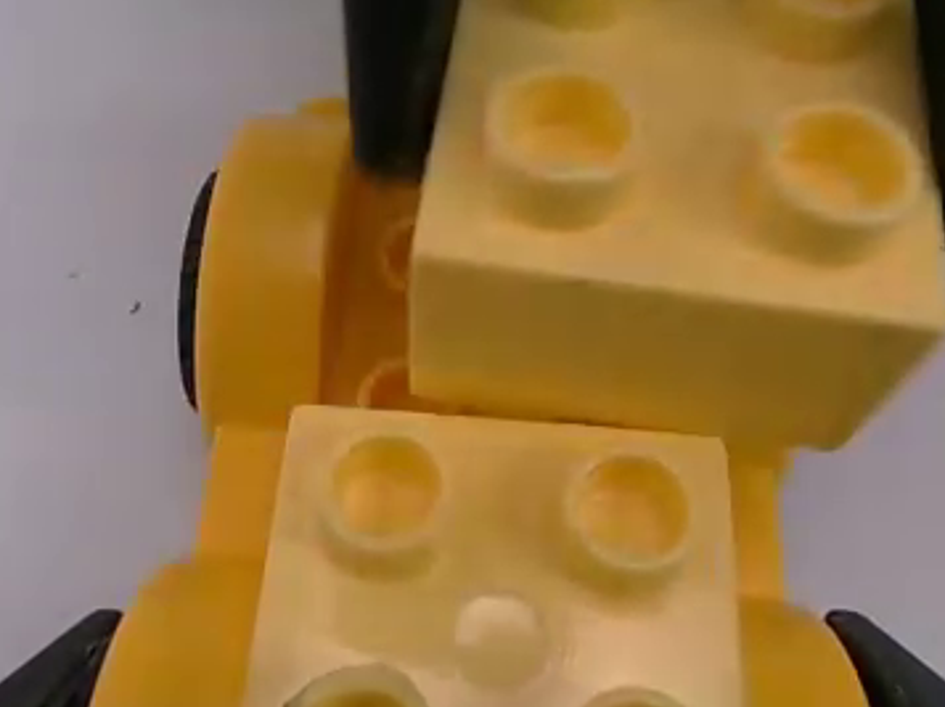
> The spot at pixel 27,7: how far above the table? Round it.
around 0 cm
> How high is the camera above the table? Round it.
around 11 cm
